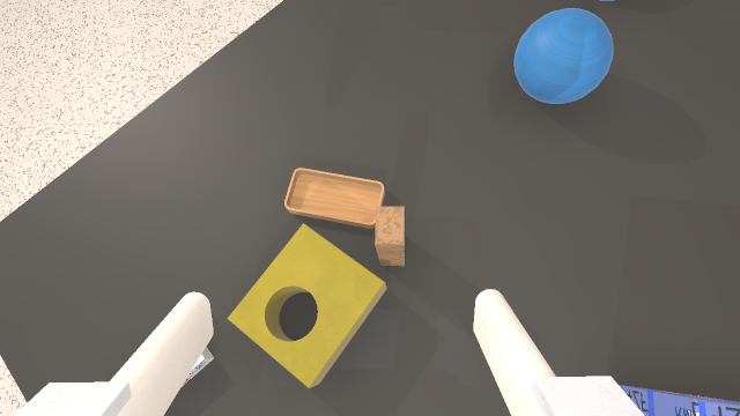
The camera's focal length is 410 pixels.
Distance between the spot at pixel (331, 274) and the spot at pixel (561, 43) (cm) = 21.8 cm
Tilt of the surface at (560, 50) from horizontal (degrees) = 36°
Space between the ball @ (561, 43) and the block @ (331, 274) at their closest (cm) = 17.9 cm
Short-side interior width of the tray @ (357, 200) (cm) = 3.2 cm
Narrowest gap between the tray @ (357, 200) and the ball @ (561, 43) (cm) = 13.0 cm
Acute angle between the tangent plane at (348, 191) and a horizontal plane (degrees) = 0°
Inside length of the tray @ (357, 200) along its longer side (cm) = 6.9 cm
